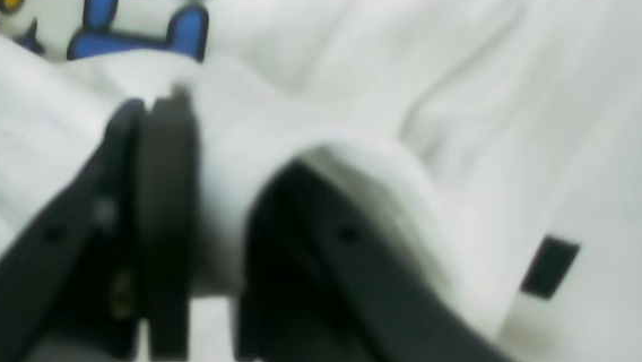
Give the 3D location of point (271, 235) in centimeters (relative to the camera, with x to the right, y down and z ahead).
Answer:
(-0.7, 0.8, 8.9)

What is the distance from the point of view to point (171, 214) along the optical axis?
0.282 feet

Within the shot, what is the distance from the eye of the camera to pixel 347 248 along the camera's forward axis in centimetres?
8.3

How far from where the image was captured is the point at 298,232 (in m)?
0.087

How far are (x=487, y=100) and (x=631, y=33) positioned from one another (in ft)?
0.130

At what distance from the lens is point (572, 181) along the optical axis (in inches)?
7.37

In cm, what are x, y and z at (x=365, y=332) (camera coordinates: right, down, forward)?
(0.4, 1.6, 6.9)

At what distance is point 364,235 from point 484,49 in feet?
0.422

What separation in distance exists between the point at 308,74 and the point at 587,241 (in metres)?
0.099

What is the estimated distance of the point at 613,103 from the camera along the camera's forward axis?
0.187 m

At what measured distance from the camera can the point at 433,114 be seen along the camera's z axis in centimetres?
19.9

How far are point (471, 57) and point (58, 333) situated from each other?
0.160 metres

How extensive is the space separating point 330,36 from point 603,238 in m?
0.102

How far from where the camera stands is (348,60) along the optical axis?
0.214 m

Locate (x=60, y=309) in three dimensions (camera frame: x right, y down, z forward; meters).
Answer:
(-0.030, 0.015, 0.068)

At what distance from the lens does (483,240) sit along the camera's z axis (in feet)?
0.622

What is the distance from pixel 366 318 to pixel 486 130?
134 millimetres

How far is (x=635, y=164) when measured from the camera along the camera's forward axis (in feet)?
0.600
